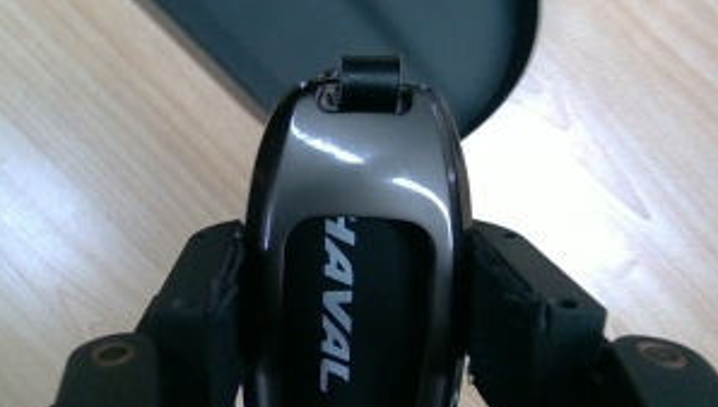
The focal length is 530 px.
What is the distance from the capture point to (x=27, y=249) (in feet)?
0.974

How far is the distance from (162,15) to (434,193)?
0.836 ft

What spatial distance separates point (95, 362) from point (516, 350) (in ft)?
0.196

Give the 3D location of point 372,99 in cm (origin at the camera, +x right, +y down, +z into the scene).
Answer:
(0.2, -1.8, 9.2)

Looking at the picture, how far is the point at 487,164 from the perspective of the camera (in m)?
0.310

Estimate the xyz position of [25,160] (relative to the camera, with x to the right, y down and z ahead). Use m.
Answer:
(-0.197, -0.026, 0.292)

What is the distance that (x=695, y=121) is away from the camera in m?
0.315

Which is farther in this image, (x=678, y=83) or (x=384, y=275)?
(x=678, y=83)

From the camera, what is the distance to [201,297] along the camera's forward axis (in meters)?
0.074

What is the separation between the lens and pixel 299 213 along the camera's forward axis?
9.0 cm

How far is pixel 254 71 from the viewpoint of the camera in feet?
0.969

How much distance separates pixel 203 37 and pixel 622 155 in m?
0.246

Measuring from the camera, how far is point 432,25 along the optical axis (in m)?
0.299

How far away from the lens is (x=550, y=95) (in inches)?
12.12

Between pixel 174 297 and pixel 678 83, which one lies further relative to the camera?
pixel 678 83

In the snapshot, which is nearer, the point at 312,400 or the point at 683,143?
the point at 312,400

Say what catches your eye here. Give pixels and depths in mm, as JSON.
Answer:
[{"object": "glossy black car key fob", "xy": [350, 304], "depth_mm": 92}]

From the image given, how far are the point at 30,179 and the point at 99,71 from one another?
0.254 ft
